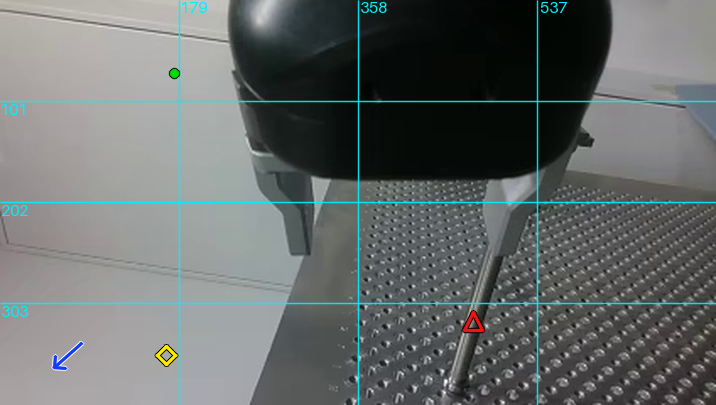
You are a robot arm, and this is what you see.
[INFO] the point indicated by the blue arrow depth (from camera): 1.18 m
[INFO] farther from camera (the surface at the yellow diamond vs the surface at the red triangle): the surface at the yellow diamond
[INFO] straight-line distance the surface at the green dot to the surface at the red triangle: 1.11 m
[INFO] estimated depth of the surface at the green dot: 1.22 m
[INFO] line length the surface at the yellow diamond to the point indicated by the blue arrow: 0.24 m
